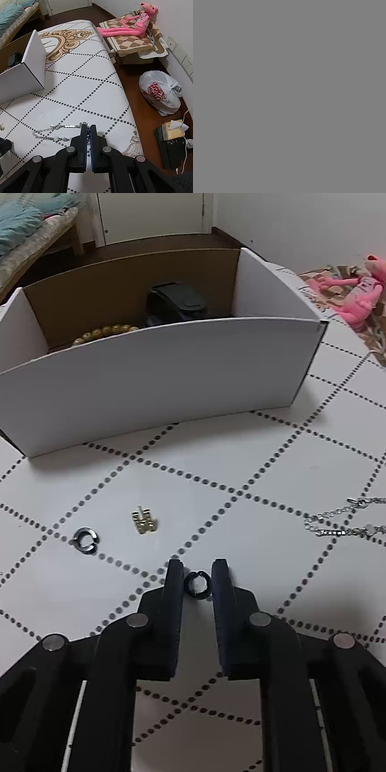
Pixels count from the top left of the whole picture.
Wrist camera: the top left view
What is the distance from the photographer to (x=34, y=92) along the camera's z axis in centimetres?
18.0

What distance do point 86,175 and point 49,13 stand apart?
257.5cm

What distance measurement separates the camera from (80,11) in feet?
5.20

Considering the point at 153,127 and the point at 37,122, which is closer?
the point at 37,122

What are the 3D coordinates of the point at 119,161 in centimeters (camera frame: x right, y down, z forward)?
(1.7, 4.4, 6.5)

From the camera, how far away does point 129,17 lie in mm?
637

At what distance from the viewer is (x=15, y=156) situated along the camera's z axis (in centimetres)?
12.2

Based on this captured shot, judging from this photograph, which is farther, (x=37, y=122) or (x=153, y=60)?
(x=153, y=60)

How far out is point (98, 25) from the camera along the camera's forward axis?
1169 mm

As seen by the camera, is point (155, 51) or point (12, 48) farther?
point (155, 51)

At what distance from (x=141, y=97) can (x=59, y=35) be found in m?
0.57

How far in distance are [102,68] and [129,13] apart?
2.893 ft

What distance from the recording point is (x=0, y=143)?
108 mm

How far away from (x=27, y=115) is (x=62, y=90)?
0.252 feet

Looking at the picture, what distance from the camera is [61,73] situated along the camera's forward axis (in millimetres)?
197

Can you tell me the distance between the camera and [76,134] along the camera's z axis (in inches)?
5.54

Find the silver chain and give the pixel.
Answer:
(54, 132)

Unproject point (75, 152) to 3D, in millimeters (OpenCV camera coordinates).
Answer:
(-16, 43, 75)
